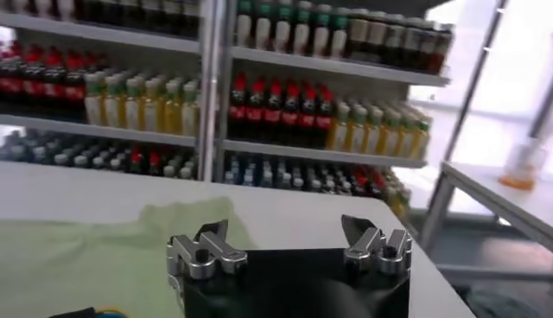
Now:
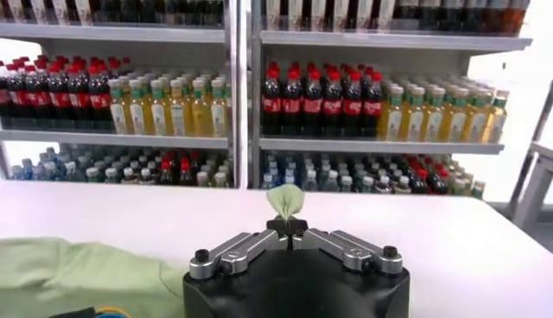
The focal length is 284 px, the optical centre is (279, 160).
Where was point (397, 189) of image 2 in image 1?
[341, 192]
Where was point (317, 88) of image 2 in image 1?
[278, 100]
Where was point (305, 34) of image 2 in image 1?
[271, 54]
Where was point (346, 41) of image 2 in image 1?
[305, 64]
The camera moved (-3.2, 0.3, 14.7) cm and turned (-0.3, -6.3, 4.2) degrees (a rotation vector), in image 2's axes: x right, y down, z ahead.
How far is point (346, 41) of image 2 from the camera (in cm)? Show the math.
Match in image 1: (305, 64)
Lens distortion: small
Corrected for the turn = (305, 64) rotated by (0.3, 6.3, -4.2) degrees = (330, 58)
Disparity in y = 58 − 41 = 17 px
Pixels from centre = 58 − 160 = -102 px
Depth = (focal length × move down − pixels from centre × move ahead) ÷ disparity = (284 × 0.3 − (-102) × 14.7) ÷ 17 = (85.2 − (-1499.4)) ÷ 17 = 1584.6 ÷ 17 = 93.2 cm
